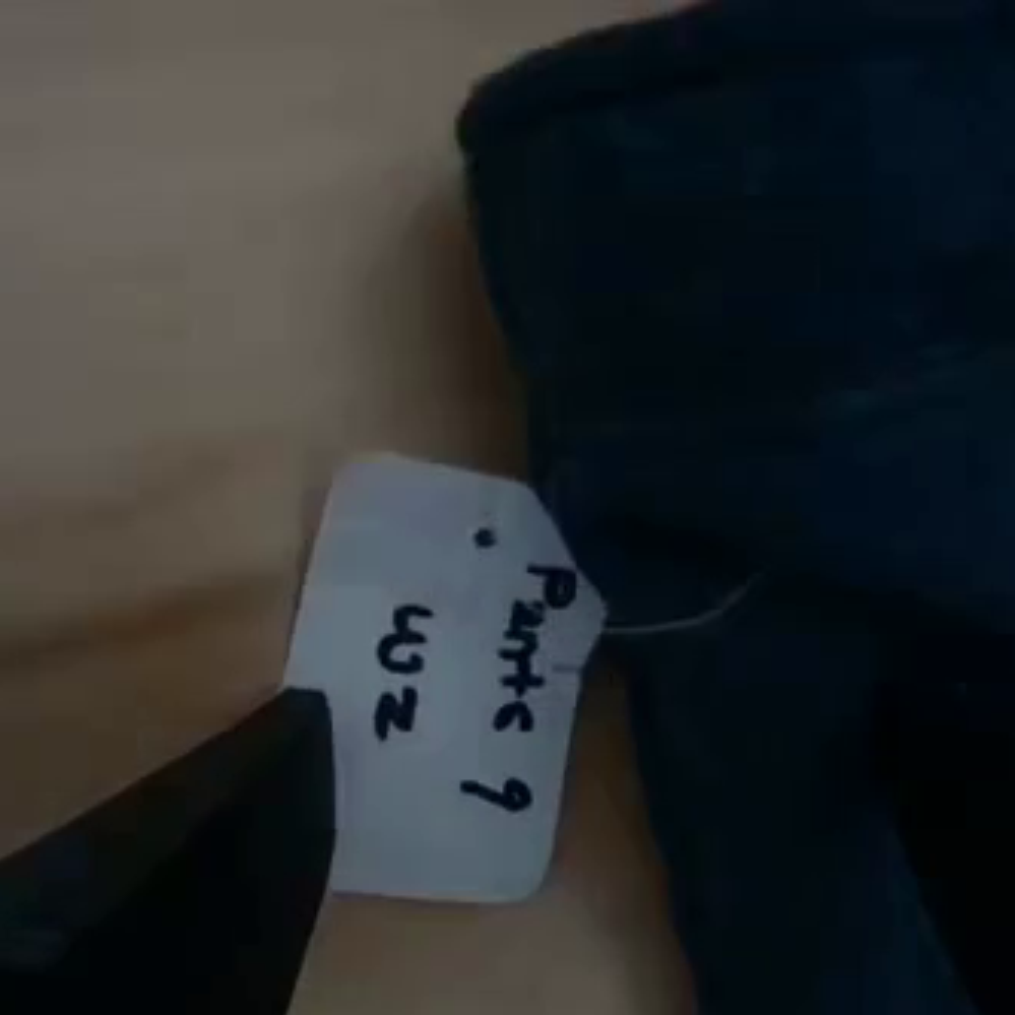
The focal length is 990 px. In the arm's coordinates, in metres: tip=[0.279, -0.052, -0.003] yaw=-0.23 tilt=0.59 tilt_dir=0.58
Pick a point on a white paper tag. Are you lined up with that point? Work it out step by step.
White paper tag: at (455, 717)
Going straight down, the gripper lands at: (626, 730)
Offset right in the picture ≈ -0.018 m
Offset up in the picture ≈ 0.002 m
Picture right, in the arm's axes = (cos(yaw), sin(yaw)) = (cos(-0.23), sin(-0.23)) = (0.974, -0.228)
Picture up, in the arm's axes = (-sin(yaw), cos(yaw)) = (0.228, 0.974)
Move = offset right · picture right + offset up · picture up = -0.018 · (0.974, -0.228) + 0.002 · (0.228, 0.974) = (-0.017, 0.006) m
Goal = tip + move = (0.279, -0.052) + (-0.017, 0.006) = (0.262, -0.046) m
Length of the move = √((-0.017)² + 0.006²) = 0.018 m
Lined up (within 0.02 m)? 0.018 < 0.02, so yes
